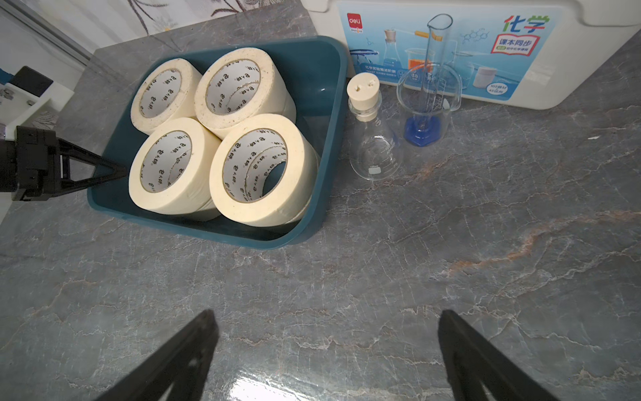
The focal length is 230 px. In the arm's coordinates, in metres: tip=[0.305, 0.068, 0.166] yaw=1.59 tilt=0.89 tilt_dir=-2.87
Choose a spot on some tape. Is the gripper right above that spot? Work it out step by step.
Tape: pixel (257, 173)
Spot straight below the gripper: (370, 305)
Offset right in the picture ≈ -0.130 m
Offset up in the picture ≈ 0.144 m
Picture right, in the arm's axes = (cos(yaw), sin(yaw)) = (cos(1.59), sin(1.59)) = (-0.019, 1.000)
Picture up, in the arm's axes = (-sin(yaw), cos(yaw)) = (-1.000, -0.019)
Move = offset right × picture right + offset up × picture up = -0.130 × (-0.019, 1.000) + 0.144 × (-1.000, -0.019) = (-0.142, -0.133) m
Target = tip + move = (0.305, 0.068) + (-0.142, -0.133) = (0.163, -0.065) m
Distance to move = √((-0.142)² + (-0.133)²) = 0.195 m
Lined up (within 0.02 m)? 0.195 ≥ 0.02, so no
